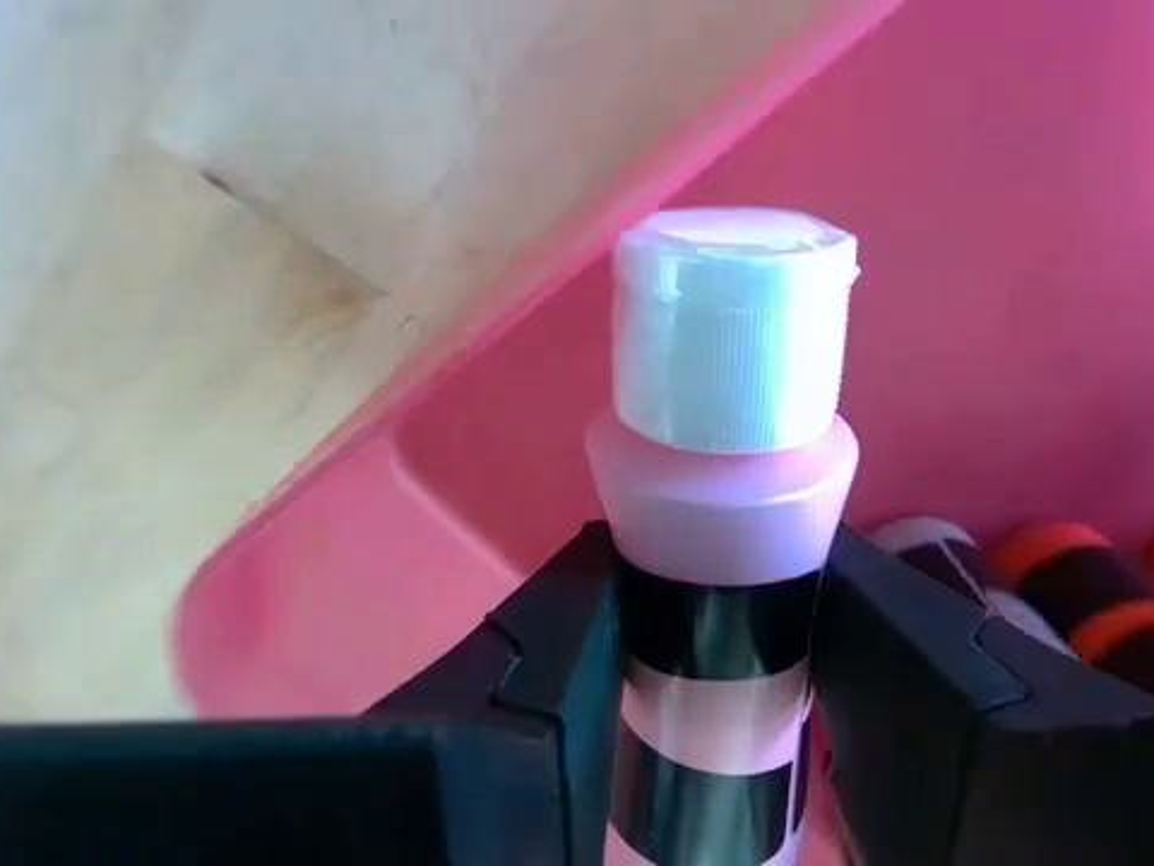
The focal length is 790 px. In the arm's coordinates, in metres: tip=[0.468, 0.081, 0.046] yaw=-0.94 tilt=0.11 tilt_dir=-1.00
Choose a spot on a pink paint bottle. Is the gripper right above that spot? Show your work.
Pink paint bottle: pixel (720, 443)
Where the gripper would land: (729, 561)
Error right in the picture ≈ -0.005 m
Error up in the picture ≈ 0.025 m
Picture right, in the arm's axes = (cos(yaw), sin(yaw)) = (cos(-0.94), sin(-0.94)) = (0.590, -0.808)
Picture up, in the arm's axes = (-sin(yaw), cos(yaw)) = (0.808, 0.590)
Move = error right * picture right + error up * picture up = -0.005 * (0.590, -0.808) + 0.025 * (0.808, 0.590) = (0.017, 0.019) m
Target = tip + move = (0.468, 0.081) + (0.017, 0.019) = (0.485, 0.100) m
Length of the move = sqrt(0.017^2 + 0.019^2) = 0.025 m
Lined up (within 0.02 m)? 0.025 >= 0.02, so no
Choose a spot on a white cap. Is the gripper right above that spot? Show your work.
White cap: pixel (736, 275)
Where the gripper would land: (729, 561)
Error right in the picture ≈ -0.005 m
Error up in the picture ≈ 0.043 m
Picture right, in the arm's axes = (cos(yaw), sin(yaw)) = (cos(-0.94), sin(-0.94)) = (0.590, -0.808)
Picture up, in the arm's axes = (-sin(yaw), cos(yaw)) = (0.808, 0.590)
Move = error right * picture right + error up * picture up = -0.005 * (0.590, -0.808) + 0.043 * (0.808, 0.590) = (0.032, 0.029) m
Target = tip + move = (0.468, 0.081) + (0.032, 0.029) = (0.500, 0.110) m
Length of the move = sqrt(0.032^2 + 0.029^2) = 0.043 m
Lined up (within 0.02 m)? 0.043 >= 0.02, so no
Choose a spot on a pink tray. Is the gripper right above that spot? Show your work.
Pink tray: pixel (1087, 369)
Where the gripper would land: (729, 561)
Error right in the picture ≈ 0.086 m
Error up in the picture ≈ 0.010 m
Picture right, in the arm's axes = (cos(yaw), sin(yaw)) = (cos(-0.94), sin(-0.94)) = (0.590, -0.808)
Picture up, in the arm's axes = (-sin(yaw), cos(yaw)) = (0.808, 0.590)
Move = error right * picture right + error up * picture up = 0.086 * (0.590, -0.808) + 0.010 * (0.808, 0.590) = (0.059, -0.064) m
Target = tip + move = (0.468, 0.081) + (0.059, -0.064) = (0.527, 0.017) m
Length of the move = sqrt(0.059^2 + (-0.064)^2) = 0.087 m
Lined up (within 0.02 m)? 0.087 >= 0.02, so no
